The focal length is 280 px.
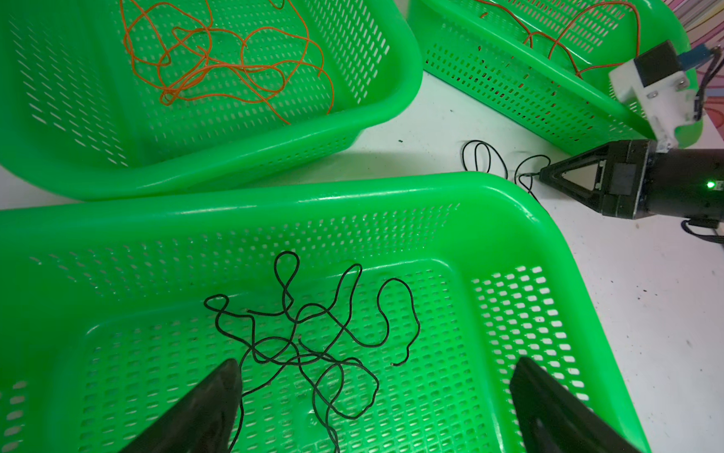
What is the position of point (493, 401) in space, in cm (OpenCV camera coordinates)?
(11.5, 14.1, 23.9)

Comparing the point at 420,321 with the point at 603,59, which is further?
the point at 603,59

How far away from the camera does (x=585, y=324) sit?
0.586ft

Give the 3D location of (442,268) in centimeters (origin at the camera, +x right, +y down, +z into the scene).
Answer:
(8.0, 3.8, 27.1)

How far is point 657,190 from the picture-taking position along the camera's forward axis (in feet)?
0.759

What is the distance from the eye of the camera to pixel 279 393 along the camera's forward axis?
0.210 meters

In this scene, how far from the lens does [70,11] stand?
24.1cm

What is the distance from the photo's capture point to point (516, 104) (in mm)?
325

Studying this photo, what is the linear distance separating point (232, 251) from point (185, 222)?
0.037 m

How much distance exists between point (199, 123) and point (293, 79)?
103 millimetres

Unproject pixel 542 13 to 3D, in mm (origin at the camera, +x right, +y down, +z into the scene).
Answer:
(282, -312, 409)

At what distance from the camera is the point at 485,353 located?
0.246m

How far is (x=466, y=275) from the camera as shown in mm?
261

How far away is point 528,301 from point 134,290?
0.895 ft

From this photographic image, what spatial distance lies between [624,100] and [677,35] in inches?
9.09

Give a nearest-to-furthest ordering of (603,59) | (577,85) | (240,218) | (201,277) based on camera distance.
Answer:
(240,218)
(201,277)
(577,85)
(603,59)

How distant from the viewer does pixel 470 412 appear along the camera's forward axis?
0.768ft

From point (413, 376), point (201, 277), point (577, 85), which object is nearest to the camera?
point (201, 277)

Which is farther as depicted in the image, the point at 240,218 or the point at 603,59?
the point at 603,59

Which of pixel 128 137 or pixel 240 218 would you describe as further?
pixel 128 137

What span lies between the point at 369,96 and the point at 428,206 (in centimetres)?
13.0

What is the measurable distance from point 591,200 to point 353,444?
308 millimetres

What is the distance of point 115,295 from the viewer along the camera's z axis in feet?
0.597
